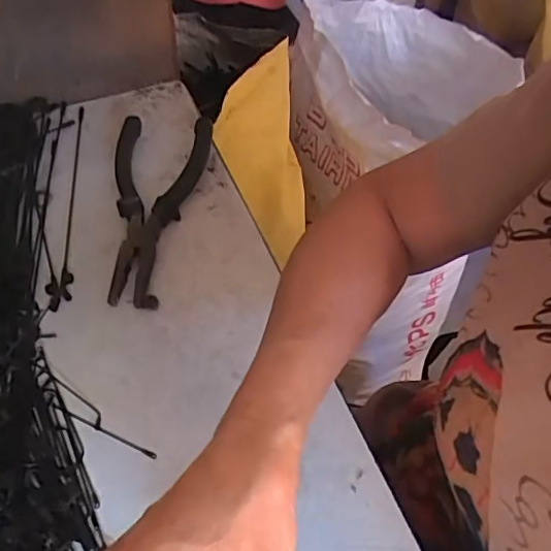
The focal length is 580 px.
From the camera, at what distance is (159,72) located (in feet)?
1.74

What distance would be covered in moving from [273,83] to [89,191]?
316mm

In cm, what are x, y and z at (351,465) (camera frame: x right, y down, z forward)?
(4.4, 11.0, 33.4)

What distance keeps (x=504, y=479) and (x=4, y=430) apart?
27.1 cm

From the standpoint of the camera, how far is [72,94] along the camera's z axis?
0.52m

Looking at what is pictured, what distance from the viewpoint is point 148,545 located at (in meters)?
0.19

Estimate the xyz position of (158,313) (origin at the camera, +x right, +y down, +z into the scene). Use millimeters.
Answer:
(-80, 26, 393)

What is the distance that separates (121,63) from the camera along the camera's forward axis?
51.1 centimetres

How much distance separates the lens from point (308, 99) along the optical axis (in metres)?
0.85

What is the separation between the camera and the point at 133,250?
413 millimetres

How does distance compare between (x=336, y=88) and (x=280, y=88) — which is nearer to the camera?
(x=280, y=88)

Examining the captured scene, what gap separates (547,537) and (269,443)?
0.396ft

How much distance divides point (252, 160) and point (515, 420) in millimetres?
459

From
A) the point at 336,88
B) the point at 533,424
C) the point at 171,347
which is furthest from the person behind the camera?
the point at 336,88

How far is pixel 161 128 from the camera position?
508 millimetres

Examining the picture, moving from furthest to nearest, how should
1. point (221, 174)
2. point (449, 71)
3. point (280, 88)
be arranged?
point (449, 71)
point (280, 88)
point (221, 174)

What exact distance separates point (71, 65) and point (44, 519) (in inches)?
14.39

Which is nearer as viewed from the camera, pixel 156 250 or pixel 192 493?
pixel 192 493

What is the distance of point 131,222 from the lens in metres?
0.43

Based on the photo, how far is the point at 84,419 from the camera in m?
0.35

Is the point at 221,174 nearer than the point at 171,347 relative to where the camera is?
No

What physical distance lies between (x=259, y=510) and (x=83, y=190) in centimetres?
32.5

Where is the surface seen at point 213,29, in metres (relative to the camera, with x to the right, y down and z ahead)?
(-0.078, -0.309, 0.727)
